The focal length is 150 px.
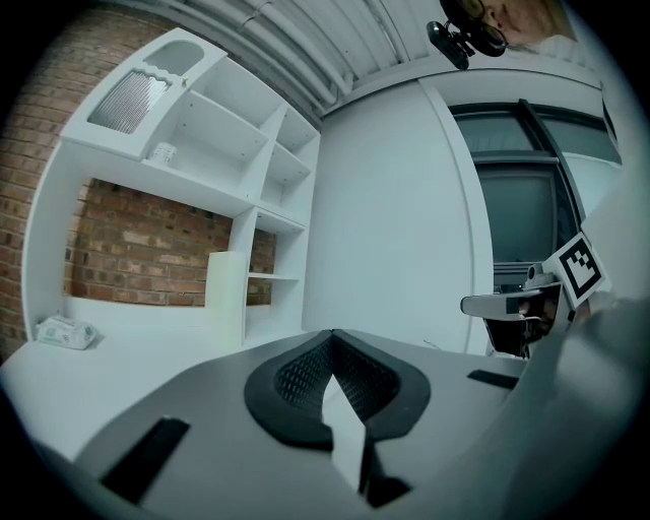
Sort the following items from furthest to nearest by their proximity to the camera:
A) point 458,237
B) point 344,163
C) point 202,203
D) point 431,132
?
point 344,163, point 431,132, point 458,237, point 202,203

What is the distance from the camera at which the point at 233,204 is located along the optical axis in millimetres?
510

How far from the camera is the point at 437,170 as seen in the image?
670 millimetres

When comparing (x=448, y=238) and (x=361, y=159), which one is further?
(x=361, y=159)

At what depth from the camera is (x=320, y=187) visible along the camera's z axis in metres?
1.157

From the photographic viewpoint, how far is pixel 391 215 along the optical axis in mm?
803

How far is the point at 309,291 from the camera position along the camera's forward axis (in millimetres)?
1063

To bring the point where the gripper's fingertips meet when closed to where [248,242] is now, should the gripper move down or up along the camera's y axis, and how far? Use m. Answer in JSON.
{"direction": "up", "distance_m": 0.111}

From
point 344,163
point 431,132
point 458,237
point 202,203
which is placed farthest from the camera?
point 344,163

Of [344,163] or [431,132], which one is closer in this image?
[431,132]

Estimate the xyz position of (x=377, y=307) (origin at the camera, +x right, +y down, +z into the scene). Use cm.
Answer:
(27.3, 26.2, 77.8)

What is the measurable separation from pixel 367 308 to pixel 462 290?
19.13 inches

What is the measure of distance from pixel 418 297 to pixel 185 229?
1.112 meters

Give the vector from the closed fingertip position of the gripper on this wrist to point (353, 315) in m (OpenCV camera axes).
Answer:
(0.152, 0.276, 0.737)

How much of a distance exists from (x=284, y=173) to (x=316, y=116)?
1087 millimetres

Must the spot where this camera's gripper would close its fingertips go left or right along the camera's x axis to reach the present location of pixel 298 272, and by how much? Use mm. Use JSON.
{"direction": "left", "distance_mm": 139}

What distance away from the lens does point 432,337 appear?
1.945 feet

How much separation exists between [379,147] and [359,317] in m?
1.121

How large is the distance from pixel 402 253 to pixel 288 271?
586 mm

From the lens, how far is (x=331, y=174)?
3.645 ft

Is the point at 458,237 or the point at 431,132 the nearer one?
the point at 458,237

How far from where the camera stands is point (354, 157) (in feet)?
3.294

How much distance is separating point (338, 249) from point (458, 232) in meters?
0.674

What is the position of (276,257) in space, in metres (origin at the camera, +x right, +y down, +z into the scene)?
(-0.270, -0.005, 0.813)

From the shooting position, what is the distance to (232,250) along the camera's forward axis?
1.923 ft

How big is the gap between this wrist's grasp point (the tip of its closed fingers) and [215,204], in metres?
0.645

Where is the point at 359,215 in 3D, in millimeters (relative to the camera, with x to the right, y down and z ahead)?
(204, -266, 924)
